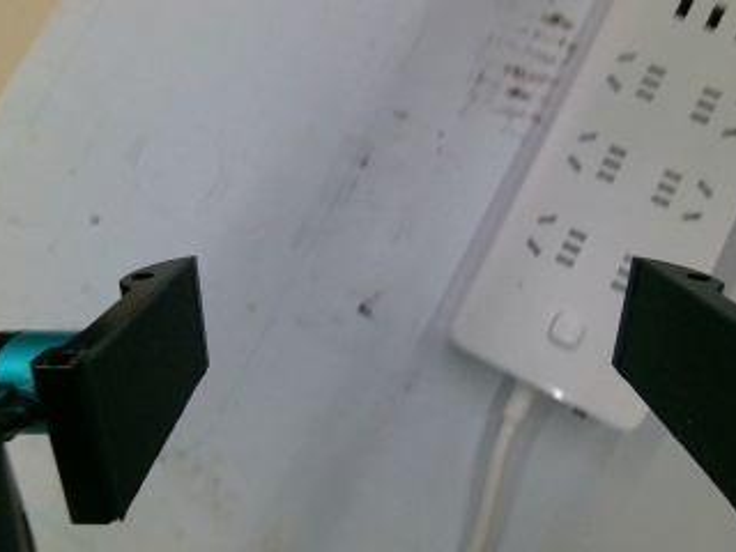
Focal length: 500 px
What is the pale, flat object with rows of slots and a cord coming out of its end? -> It is a power strip.
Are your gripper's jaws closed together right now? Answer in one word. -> No
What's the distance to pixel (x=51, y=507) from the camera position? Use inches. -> 9.6 inches
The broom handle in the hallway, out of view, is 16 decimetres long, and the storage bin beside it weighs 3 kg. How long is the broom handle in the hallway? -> 16 decimetres
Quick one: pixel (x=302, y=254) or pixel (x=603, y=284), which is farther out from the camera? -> pixel (x=302, y=254)
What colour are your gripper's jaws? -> Your gripper's jaws are black.
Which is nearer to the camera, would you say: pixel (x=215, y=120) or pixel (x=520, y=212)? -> pixel (x=520, y=212)
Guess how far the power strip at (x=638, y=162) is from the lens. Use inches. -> 8.6 inches
